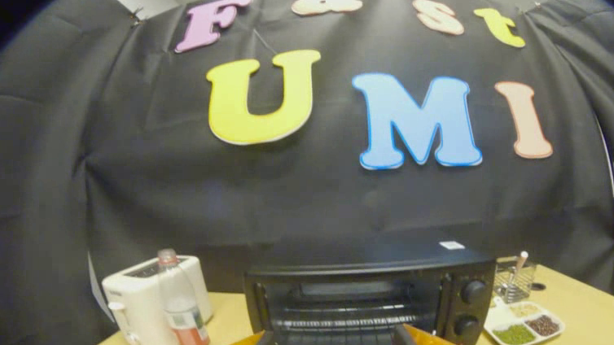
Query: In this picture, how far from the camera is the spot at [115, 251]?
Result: approximately 69.3 cm
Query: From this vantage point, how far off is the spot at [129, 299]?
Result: approximately 32.2 cm
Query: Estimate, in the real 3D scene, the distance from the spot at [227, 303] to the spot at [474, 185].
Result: approximately 77.5 cm
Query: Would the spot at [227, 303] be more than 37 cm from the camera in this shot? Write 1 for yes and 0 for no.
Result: 1
